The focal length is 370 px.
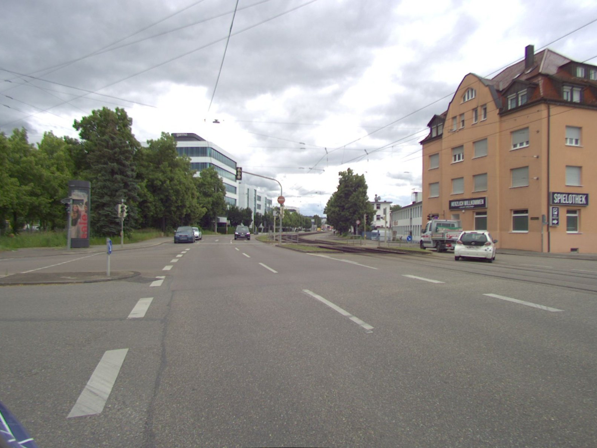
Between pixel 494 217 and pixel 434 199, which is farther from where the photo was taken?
pixel 434 199

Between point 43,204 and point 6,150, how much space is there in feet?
23.9

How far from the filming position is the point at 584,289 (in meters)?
7.67

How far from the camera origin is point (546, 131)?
98.1 ft

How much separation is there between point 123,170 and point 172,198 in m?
12.8

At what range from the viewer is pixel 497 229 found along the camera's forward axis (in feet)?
109

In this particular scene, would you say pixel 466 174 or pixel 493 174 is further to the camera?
pixel 466 174

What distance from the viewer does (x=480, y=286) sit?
24.8 feet

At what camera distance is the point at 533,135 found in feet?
99.1

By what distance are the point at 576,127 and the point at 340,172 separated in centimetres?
4381

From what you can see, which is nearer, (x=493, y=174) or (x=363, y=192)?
(x=493, y=174)

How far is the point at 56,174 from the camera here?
162 feet

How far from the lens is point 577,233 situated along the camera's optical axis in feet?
101

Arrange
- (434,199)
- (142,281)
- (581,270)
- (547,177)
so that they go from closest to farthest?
(142,281)
(581,270)
(547,177)
(434,199)

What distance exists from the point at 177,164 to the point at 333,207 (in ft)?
106

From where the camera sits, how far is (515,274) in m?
10.6

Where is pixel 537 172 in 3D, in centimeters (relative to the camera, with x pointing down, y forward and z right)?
(-394, 2990, 1890)

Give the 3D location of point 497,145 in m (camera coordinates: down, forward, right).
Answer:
(-6.80, 33.33, 17.57)

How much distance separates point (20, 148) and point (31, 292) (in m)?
50.3

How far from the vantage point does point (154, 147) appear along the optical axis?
157ft

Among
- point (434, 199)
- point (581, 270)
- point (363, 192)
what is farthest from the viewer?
point (363, 192)

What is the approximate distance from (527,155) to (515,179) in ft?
7.29

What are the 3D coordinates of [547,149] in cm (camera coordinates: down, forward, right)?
(-574, 2984, 1967)
